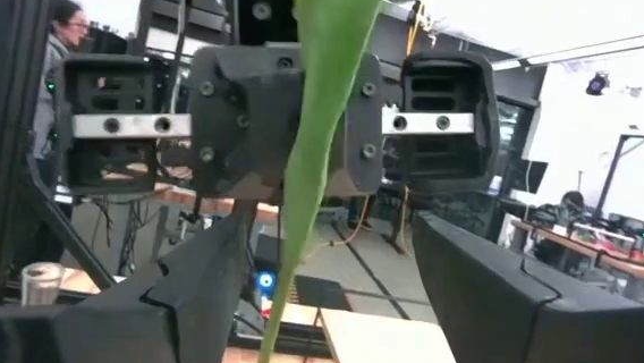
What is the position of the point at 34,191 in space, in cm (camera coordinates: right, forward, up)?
(-43.6, 53.4, -1.5)

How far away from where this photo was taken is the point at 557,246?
3.384 m

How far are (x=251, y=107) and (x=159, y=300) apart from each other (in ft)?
0.298

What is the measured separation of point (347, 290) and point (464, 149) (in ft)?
10.253

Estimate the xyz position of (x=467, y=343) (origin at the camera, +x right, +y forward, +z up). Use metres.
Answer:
(0.031, 0.082, -0.035)

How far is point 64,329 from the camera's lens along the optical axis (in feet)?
0.116

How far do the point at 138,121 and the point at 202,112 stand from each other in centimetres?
2.8

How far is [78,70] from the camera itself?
143mm

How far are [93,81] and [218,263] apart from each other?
0.115 metres

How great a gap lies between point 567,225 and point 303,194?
13.244 feet

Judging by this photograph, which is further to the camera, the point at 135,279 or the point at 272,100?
the point at 272,100

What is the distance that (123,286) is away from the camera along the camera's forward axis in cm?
6.4

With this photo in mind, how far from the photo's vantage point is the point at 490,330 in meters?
0.074

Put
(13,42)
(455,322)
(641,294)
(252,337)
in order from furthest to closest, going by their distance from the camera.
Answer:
1. (641,294)
2. (252,337)
3. (13,42)
4. (455,322)

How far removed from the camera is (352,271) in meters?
3.607

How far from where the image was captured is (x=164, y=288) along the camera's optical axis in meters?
0.063

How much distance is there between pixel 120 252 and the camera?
1.599 meters

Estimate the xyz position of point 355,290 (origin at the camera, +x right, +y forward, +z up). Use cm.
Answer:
(28.0, 319.3, -93.0)

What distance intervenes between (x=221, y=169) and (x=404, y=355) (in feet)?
1.410

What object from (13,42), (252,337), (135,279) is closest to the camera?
(135,279)

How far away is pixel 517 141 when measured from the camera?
4837 mm

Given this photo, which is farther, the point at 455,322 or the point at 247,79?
the point at 247,79

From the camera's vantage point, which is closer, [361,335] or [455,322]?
[455,322]
